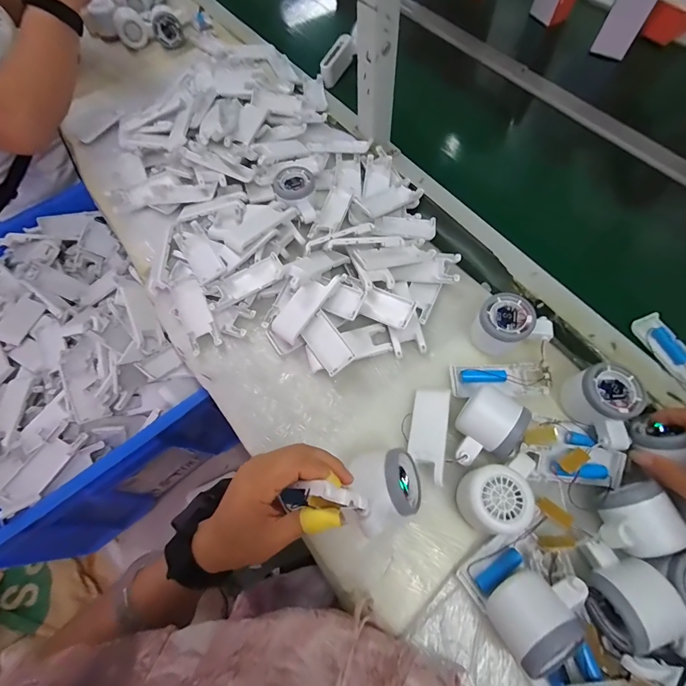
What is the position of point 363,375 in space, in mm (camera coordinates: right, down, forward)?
(25, 39, 439)

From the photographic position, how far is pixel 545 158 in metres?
1.336

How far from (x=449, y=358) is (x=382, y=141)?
385mm

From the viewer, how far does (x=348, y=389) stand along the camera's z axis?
1.409 ft

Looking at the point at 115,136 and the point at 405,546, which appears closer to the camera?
the point at 405,546

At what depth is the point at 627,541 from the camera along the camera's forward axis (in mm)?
303

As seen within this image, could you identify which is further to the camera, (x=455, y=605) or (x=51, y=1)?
(x=51, y=1)

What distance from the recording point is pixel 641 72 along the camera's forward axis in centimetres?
98.7

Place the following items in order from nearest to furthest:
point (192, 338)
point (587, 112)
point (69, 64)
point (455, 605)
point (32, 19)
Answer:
point (455, 605) → point (192, 338) → point (32, 19) → point (69, 64) → point (587, 112)

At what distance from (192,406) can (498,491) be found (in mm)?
374

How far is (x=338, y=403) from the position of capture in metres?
0.422

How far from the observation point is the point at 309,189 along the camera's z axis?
0.503 meters

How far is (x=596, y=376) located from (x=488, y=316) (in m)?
0.120

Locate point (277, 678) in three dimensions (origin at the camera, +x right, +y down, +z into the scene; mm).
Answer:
(-42, 216, 231)

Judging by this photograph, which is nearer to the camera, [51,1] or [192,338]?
[192,338]

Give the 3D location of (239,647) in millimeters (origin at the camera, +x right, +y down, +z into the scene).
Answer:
(-72, 213, 250)

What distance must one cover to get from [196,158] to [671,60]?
1.246 metres

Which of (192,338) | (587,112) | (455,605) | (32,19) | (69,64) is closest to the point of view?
(455,605)

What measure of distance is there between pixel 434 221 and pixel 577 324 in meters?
0.232

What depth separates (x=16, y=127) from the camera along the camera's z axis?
1.806 ft

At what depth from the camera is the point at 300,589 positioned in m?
0.418

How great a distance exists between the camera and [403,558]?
0.352m

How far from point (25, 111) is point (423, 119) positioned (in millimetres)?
1160
